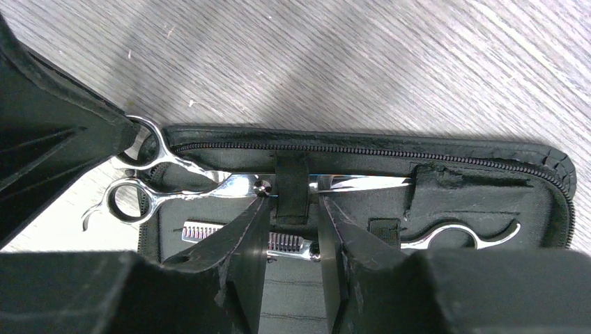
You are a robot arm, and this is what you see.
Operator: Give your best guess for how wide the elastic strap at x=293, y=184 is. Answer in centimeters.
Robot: 1.5 centimeters
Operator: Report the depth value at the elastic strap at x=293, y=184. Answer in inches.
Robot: 5.6 inches
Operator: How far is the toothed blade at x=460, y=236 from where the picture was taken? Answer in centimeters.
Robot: 15.5 centimeters
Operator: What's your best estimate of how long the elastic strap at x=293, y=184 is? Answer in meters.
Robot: 0.035 meters
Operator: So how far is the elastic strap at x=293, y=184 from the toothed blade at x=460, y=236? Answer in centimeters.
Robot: 9.2 centimeters
